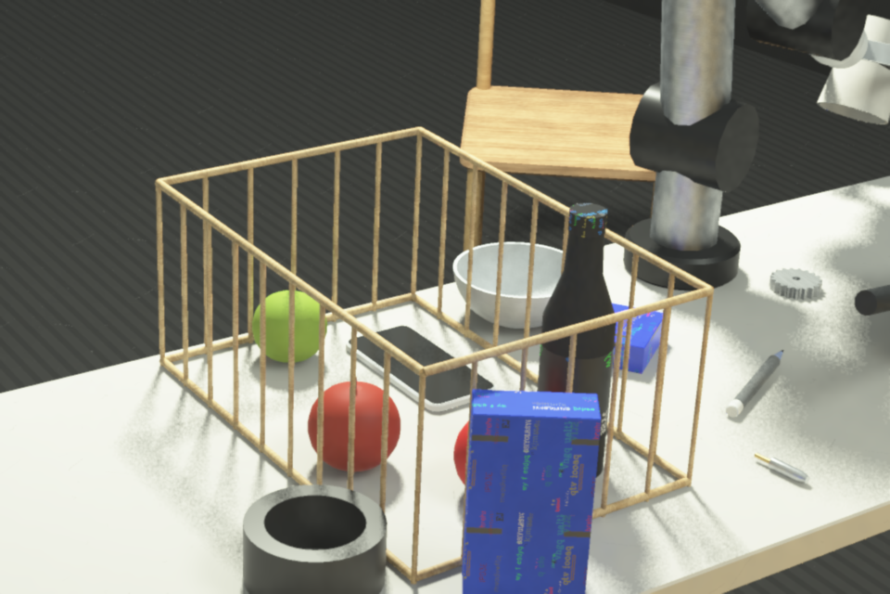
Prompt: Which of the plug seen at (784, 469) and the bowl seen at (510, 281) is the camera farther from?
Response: bowl

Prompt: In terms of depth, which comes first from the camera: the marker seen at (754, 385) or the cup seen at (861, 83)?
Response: marker

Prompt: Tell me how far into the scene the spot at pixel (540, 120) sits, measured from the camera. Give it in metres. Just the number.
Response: 3.7

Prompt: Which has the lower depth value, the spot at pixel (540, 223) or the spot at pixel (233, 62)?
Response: spot at pixel (540, 223)

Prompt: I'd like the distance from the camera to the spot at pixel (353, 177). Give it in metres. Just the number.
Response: 4.6

